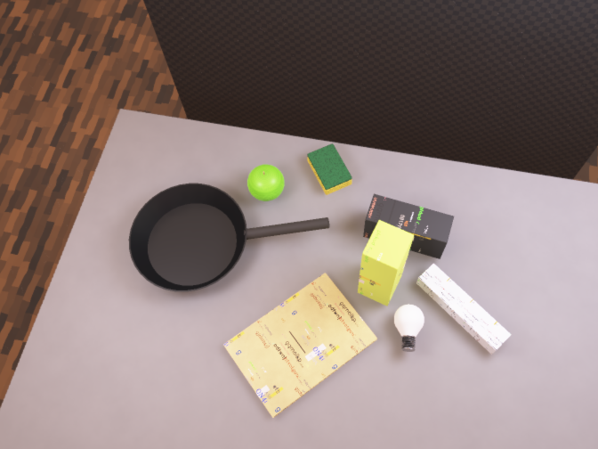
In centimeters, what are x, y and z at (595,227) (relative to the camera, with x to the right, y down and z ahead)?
(61.5, 0.7, 124.6)

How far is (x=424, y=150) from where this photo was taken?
180.1 cm

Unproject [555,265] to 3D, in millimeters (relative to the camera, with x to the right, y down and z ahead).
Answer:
(518, 82, 1216)

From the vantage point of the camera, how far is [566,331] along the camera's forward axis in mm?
1159

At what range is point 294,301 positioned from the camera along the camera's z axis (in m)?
1.201

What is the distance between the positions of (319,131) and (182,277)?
0.766m

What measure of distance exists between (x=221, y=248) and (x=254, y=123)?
70.4 cm

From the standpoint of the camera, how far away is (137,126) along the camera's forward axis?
140.5 cm

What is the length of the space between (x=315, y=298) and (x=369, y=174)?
1.016ft

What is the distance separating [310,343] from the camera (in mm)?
1165

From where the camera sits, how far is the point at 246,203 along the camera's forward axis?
1.309 metres

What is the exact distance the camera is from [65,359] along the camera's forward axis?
46.70 inches

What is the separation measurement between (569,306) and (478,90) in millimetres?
601

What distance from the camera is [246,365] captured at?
115.3cm

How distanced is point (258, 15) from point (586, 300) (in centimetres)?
95.7

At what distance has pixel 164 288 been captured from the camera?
1.189 meters

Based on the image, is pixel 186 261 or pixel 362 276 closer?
pixel 362 276

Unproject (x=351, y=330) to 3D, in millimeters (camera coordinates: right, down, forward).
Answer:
(102, 204, 1171)

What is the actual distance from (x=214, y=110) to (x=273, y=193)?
0.682 meters
